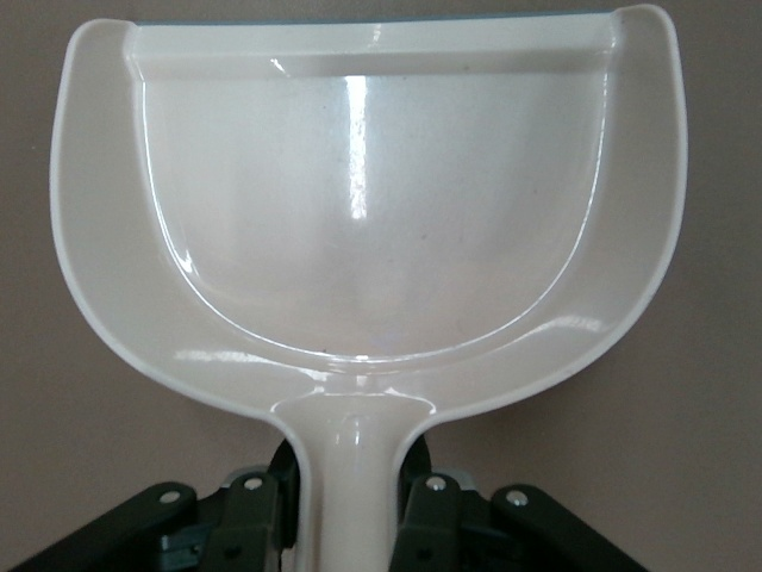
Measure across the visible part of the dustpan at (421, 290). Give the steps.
True size ≈ 19.0 cm
Endpoints: (76, 300), (657, 284)
Size in pixels = √((657 - 76)² + (300 - 284)²) = 581 px
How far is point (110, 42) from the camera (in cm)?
19.3
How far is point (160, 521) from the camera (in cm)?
10.2
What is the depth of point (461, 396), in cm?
15.0
